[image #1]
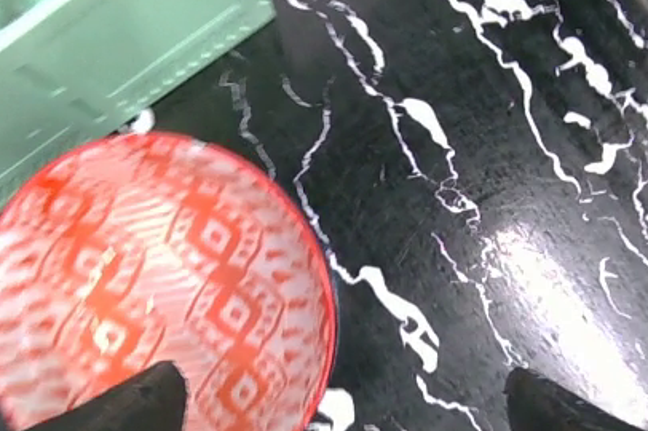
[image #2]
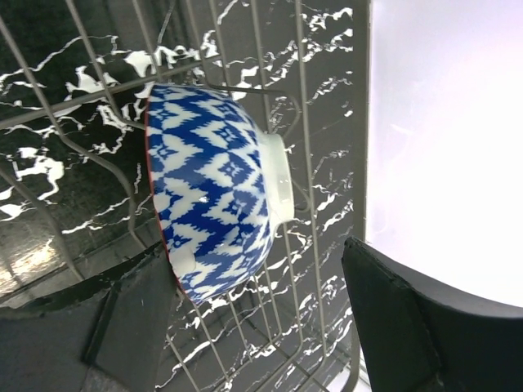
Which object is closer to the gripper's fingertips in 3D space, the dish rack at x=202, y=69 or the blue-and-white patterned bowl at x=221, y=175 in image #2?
blue-and-white patterned bowl
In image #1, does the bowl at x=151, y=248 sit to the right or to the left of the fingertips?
left
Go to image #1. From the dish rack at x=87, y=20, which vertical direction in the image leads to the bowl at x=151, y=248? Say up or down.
down
